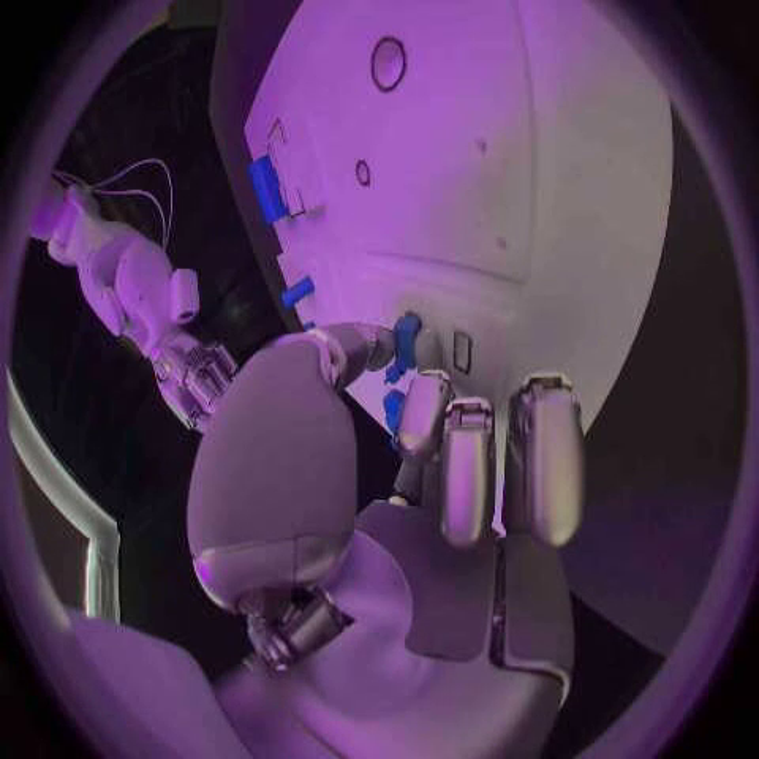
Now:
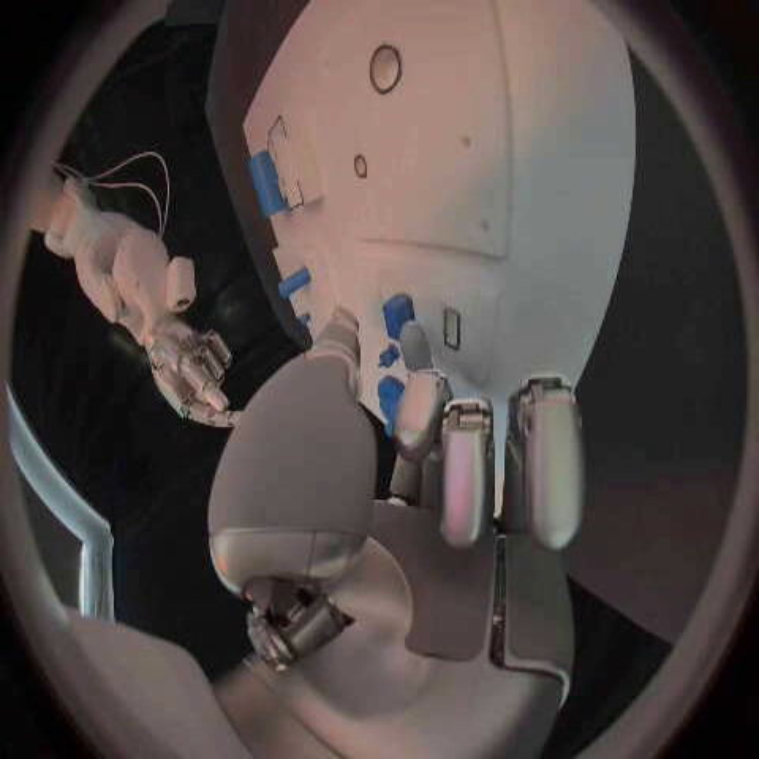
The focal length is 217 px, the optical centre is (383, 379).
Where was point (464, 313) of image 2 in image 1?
[476, 338]
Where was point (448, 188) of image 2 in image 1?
[460, 199]
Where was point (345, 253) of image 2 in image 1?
[349, 265]
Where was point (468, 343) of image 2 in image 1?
[480, 369]
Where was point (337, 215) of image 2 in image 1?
[340, 225]
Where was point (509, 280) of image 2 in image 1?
[529, 306]
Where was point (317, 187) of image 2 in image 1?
[318, 194]
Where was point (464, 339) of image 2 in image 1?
[475, 364]
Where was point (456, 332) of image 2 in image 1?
[466, 356]
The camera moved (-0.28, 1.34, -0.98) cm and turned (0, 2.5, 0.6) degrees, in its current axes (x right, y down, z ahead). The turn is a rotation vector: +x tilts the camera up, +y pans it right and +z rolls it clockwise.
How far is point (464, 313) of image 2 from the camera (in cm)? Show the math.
Match in image 1: (476, 338)
Lens distortion: too large to triangulate
Depth ~ 12.7 cm
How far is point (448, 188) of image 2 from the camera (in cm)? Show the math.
Match in image 1: (460, 199)
Lens distortion: too large to triangulate
Depth ~ 9.0 cm
